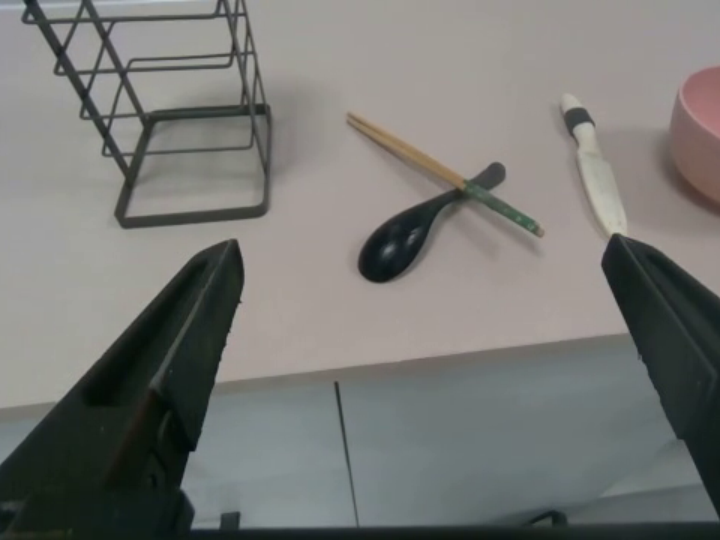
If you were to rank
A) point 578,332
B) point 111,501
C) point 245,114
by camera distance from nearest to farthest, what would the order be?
point 111,501 < point 578,332 < point 245,114

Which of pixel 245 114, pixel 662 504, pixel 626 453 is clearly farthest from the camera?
pixel 662 504

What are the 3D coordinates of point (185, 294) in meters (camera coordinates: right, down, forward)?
(-0.036, 0.005, 0.106)

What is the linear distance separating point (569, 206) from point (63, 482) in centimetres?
40.4

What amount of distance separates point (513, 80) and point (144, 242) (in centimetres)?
41.1

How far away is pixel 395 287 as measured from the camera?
35.0 centimetres

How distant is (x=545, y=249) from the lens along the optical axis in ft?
1.21

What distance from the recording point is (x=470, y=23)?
63.3cm

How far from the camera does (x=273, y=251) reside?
375mm

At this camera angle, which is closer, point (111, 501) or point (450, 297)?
point (111, 501)

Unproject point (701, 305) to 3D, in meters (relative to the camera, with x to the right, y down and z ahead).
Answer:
(0.068, 0.007, 0.094)

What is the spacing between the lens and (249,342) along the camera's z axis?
0.33 m

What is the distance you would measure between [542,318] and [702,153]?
7.34 inches

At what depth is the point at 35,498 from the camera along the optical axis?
66 mm

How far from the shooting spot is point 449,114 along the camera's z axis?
1.610 feet

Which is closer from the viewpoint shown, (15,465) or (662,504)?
(15,465)

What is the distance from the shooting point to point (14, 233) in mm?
400

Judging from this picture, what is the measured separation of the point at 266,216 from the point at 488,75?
314 mm

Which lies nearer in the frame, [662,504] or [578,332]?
[578,332]

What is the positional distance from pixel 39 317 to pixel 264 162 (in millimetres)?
195

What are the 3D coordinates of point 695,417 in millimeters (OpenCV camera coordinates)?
(61, 27, 86)

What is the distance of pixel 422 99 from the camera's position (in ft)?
1.67

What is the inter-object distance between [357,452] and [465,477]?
0.21 m
